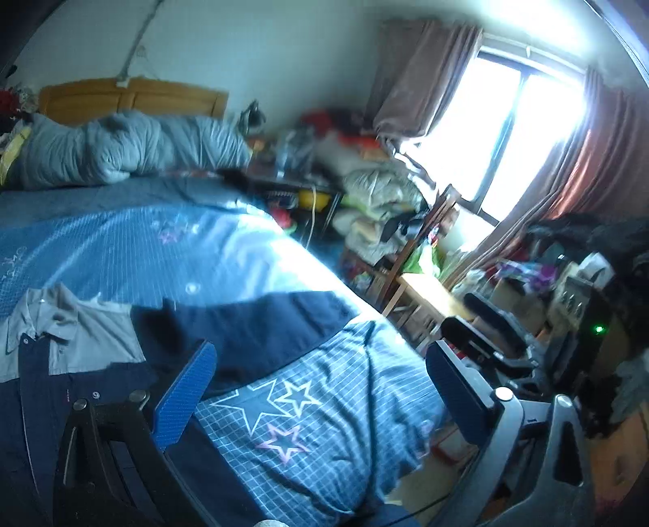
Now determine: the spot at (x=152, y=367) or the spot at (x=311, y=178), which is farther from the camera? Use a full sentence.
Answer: Of the spot at (x=152, y=367) and the spot at (x=311, y=178), the camera is farther from the spot at (x=311, y=178).
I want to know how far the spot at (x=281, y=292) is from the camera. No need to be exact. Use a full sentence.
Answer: The photo places the spot at (x=281, y=292) at a depth of 60cm.
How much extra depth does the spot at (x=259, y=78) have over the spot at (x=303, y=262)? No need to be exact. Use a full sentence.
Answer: Taking the spot at (x=303, y=262) as the reference, the spot at (x=259, y=78) is farther away by 72cm.
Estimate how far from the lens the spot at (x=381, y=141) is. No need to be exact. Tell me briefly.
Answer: The camera is separated from the spot at (x=381, y=141) by 156cm.
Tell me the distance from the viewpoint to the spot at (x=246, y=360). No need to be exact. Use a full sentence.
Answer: The distance between the lens and the spot at (x=246, y=360) is 41cm.
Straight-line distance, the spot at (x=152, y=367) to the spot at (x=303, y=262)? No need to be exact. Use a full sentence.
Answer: The distance of the spot at (x=152, y=367) from the spot at (x=303, y=262) is about 54cm.
